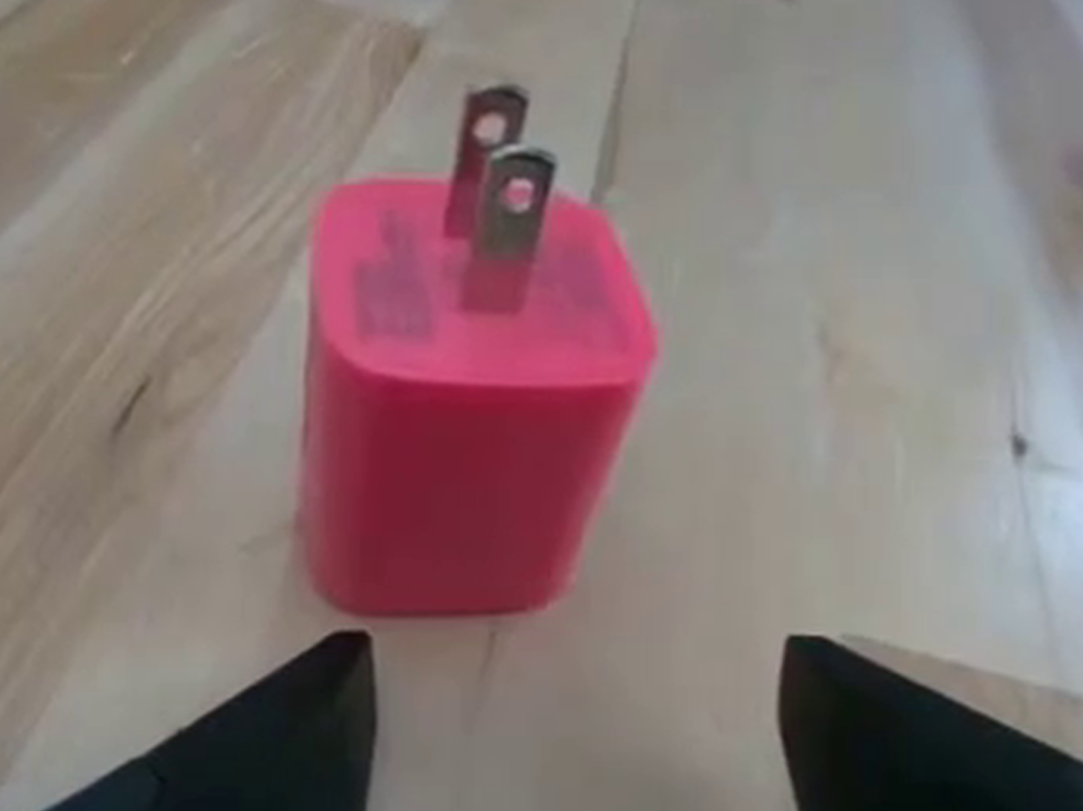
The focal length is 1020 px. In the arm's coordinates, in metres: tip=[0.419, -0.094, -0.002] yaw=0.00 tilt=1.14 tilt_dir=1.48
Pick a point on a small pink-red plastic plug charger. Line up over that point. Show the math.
Small pink-red plastic plug charger: at (474, 405)
Going straight down, the gripper lands at: (565, 721)
Offset right in the image ~ -0.017 m
Offset up in the image ~ 0.010 m
Image right, in the arm's axes = (cos(yaw), sin(yaw)) = (cos(0.00), sin(0.00)) = (1.000, 0.000)
Image up, in the arm's axes = (-sin(yaw), cos(yaw)) = (0.000, 1.000)
Move = offset right * image right + offset up * image up = -0.017 * (1.000, 0.000) + 0.010 * (0.000, 1.000) = (-0.017, 0.010) m
Goal = tip + move = (0.419, -0.094) + (-0.017, 0.010) = (0.402, -0.084) m
Distance to move = sqrt((-0.017)**2 + 0.010**2) = 0.01972 m
Lined up before the move (within 0.02 m)? 0.01972 < 0.02, so yes
